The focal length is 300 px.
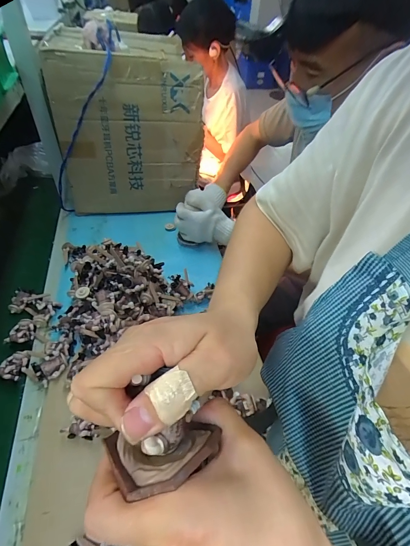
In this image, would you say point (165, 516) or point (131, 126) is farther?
point (131, 126)

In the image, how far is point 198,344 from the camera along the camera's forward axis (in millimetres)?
159

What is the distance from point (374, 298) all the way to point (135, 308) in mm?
444

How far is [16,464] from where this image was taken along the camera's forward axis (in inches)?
17.88

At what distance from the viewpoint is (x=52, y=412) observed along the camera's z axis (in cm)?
50.3

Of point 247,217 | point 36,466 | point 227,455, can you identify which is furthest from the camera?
point 36,466

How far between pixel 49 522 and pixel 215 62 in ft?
4.840

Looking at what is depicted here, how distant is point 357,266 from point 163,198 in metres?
0.770

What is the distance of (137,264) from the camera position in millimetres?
588

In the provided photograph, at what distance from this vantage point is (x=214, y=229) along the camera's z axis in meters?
0.765

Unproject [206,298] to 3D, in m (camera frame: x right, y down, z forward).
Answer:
(0.003, 0.059, 0.690)

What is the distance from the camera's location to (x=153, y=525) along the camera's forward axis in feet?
0.428

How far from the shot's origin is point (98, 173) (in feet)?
2.630

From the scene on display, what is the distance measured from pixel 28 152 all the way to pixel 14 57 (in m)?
0.326

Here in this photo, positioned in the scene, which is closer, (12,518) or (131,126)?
(12,518)

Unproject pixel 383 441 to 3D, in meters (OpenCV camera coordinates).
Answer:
(0.078, 0.074, 0.129)

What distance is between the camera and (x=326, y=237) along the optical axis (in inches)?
10.72

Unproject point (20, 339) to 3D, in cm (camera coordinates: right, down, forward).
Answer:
(-36.4, 13.2, 58.3)

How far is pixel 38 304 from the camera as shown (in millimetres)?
632

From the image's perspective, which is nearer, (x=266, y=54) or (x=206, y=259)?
(x=266, y=54)

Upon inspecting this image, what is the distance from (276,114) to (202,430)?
859 millimetres

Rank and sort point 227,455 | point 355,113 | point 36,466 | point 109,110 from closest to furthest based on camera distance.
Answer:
point 227,455
point 355,113
point 36,466
point 109,110

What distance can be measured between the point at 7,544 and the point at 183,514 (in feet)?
1.442
